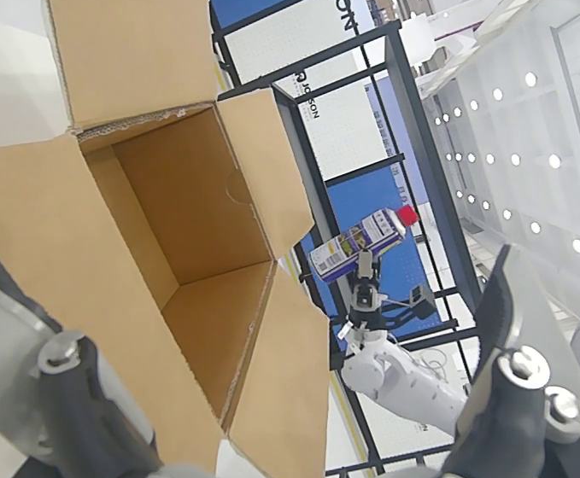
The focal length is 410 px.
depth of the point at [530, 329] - 0.09 metres
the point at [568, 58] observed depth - 4.69 metres
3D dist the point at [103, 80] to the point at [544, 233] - 6.72 metres
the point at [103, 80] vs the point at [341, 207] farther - The point at [341, 207]
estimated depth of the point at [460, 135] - 6.67 metres
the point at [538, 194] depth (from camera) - 5.74 metres
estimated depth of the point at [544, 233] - 5.77 metres
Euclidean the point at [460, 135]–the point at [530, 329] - 7.36 metres
